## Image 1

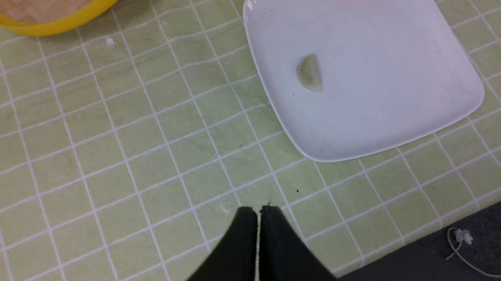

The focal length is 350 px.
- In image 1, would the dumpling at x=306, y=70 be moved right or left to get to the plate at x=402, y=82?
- right
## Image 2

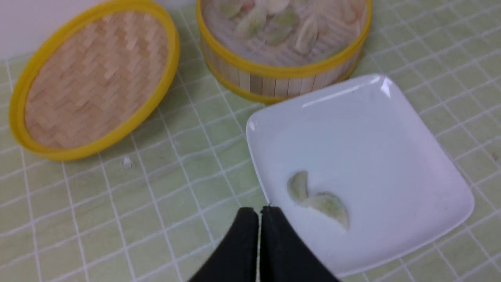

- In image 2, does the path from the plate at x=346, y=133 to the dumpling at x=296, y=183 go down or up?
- down
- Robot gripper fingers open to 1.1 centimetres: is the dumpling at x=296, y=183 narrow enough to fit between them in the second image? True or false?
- false
